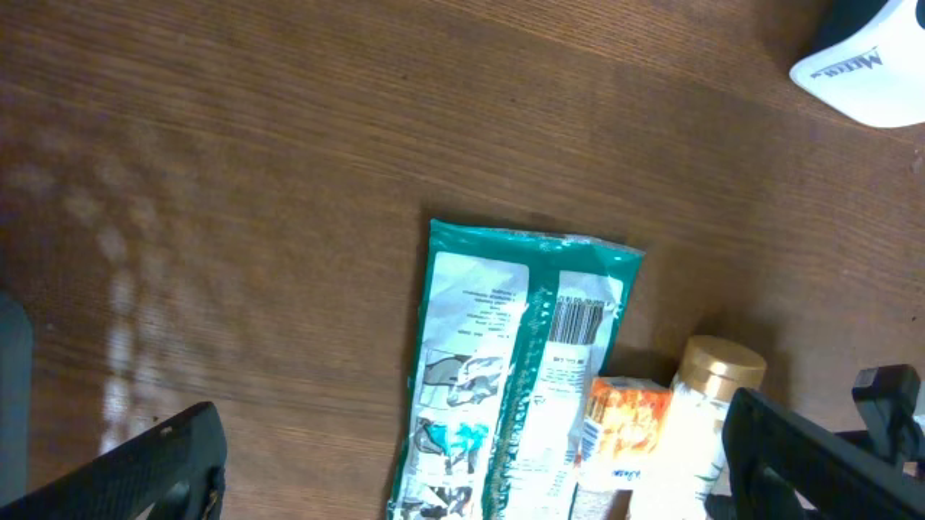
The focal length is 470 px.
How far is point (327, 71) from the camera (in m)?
0.274
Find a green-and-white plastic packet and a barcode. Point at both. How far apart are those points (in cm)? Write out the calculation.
Green-and-white plastic packet: pixel (525, 289), depth ≈ 29.3 cm
Barcode: pixel (580, 312), depth ≈ 30.4 cm
Offset across the image ≈ 4.0 cm
Depth offset = 30.4 − 29.3 = 1.1 cm
Distance = √(offset across the image² + depth offset²) = √(4.0² + 1.1²) = 4.1 cm
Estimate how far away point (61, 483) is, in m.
0.064
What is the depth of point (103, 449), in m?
0.298
